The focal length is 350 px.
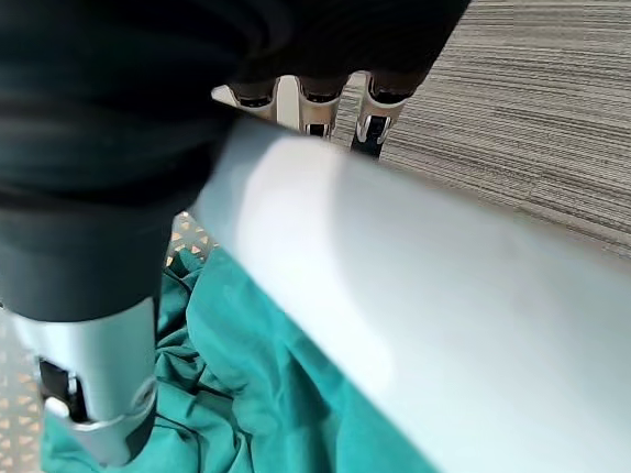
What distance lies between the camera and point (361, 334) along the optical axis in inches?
2.41

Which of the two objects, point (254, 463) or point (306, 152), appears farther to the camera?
point (254, 463)

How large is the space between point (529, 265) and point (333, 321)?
1.23 inches

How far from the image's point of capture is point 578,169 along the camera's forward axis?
575mm

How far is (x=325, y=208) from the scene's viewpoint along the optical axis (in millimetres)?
63

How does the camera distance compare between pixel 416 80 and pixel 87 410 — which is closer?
pixel 87 410

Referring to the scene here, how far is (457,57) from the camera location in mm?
779

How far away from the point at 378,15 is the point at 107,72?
0.154ft

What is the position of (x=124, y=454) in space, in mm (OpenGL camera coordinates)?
(-45, -52, -77)

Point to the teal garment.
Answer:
(248,419)

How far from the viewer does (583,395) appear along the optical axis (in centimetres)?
4.8

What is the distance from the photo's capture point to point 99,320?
5.9 cm

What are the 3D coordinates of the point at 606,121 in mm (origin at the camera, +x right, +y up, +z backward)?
(446, 175, -590)

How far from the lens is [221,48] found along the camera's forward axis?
5.7 cm

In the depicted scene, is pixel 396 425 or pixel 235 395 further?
pixel 235 395

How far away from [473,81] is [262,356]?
0.761 meters

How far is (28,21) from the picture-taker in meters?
0.039

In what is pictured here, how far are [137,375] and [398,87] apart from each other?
0.326 ft
